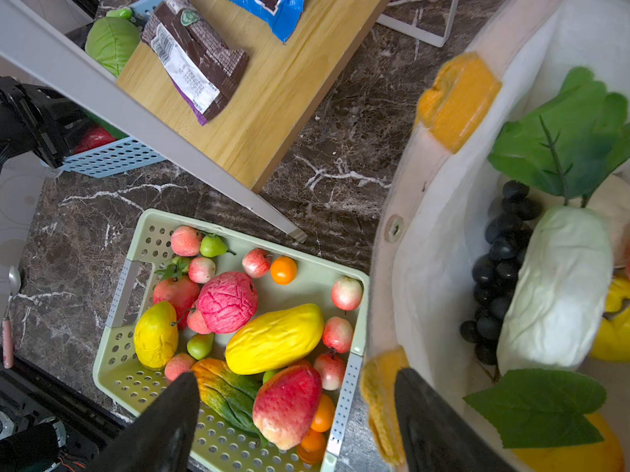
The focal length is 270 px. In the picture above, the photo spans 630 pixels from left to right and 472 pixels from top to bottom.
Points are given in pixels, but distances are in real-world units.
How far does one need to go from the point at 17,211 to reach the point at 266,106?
0.665 m

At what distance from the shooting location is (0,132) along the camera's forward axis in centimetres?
28.8

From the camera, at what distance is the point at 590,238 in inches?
6.93

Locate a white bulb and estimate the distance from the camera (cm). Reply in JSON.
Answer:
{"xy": [558, 286], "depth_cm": 18.0}

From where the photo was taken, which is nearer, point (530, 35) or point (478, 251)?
point (530, 35)

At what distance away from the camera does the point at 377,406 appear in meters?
0.117

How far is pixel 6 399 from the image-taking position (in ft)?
1.390

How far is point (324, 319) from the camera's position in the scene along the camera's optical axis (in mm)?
316

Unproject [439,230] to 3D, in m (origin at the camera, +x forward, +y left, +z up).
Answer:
(0.185, -0.084, 0.004)

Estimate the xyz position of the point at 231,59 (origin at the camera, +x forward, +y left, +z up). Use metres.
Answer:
(0.193, 0.063, 0.124)

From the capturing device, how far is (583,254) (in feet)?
0.575

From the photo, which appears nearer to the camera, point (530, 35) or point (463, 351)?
point (530, 35)

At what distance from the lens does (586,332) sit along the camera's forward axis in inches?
7.01

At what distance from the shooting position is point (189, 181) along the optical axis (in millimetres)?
407

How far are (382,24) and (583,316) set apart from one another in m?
0.373

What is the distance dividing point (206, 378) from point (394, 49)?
0.451 metres

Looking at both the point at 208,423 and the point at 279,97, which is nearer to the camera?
the point at 279,97

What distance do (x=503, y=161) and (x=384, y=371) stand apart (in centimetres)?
16.1
